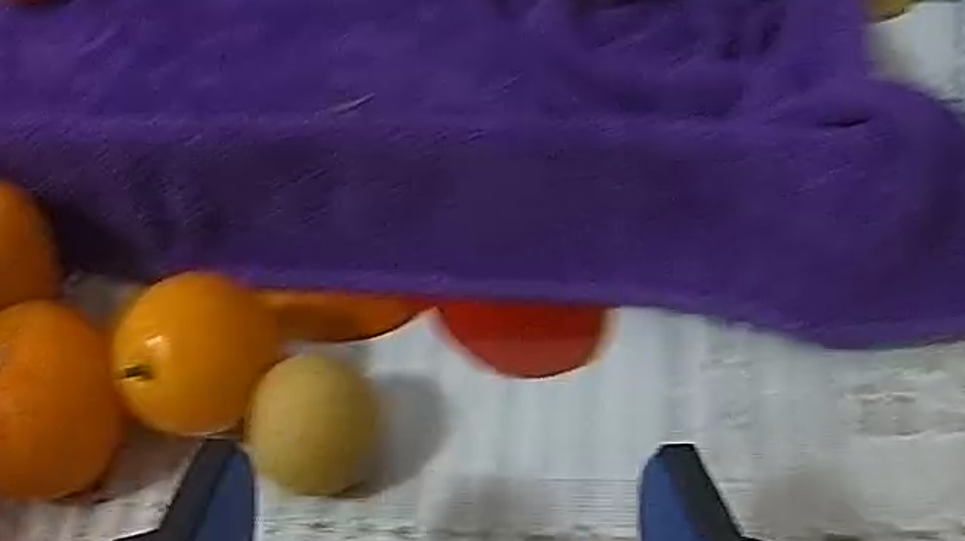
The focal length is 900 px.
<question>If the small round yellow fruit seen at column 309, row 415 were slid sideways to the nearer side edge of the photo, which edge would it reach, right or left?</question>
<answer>left</answer>
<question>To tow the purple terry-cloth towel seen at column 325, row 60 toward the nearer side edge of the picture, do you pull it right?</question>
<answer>no</answer>
